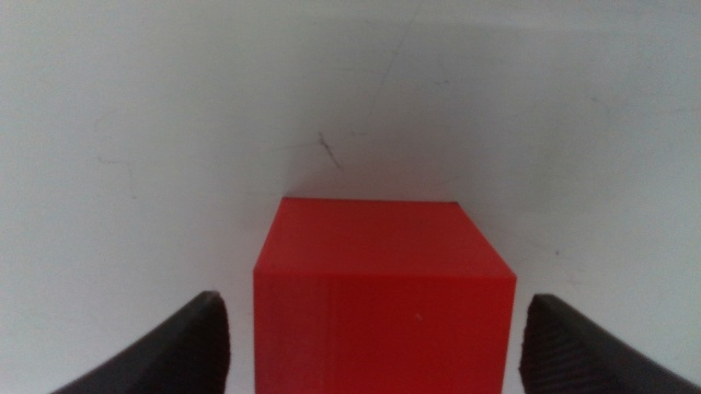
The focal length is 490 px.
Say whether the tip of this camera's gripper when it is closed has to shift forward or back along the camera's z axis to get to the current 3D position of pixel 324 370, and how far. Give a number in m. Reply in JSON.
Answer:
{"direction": "back", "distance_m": 0.020}

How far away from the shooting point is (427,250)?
0.110 metres

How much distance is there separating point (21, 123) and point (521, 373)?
0.144 m

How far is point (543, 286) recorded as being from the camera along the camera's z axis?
0.152 metres

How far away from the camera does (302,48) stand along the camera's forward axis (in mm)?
132

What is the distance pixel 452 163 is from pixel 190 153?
0.074 meters

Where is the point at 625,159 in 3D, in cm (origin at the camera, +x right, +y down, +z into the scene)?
(8.2, -1.2, 14.4)

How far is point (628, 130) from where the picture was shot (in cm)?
14.2

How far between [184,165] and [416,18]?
75 mm

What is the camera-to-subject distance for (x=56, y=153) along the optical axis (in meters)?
0.135

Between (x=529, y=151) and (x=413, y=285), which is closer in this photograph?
(x=413, y=285)

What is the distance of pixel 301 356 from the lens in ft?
0.320

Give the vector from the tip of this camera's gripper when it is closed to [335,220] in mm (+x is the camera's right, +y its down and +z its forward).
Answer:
(-9, -27, 6)

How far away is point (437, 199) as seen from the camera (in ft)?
0.471

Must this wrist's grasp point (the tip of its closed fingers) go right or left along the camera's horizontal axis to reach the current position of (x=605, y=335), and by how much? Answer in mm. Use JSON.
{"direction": "right", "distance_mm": 43}

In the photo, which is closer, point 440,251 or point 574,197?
point 440,251

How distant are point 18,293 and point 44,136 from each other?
4.7 centimetres

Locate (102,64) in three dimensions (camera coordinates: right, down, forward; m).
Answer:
(-0.063, -0.035, 0.130)

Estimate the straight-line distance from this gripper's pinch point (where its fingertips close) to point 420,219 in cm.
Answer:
3.2

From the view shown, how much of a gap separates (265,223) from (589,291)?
10.1 centimetres

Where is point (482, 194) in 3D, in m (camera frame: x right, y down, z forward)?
(0.041, -0.002, 0.144)

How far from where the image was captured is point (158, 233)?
141 mm

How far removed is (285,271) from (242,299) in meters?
0.059

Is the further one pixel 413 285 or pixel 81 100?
pixel 81 100

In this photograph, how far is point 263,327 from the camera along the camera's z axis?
9.6cm
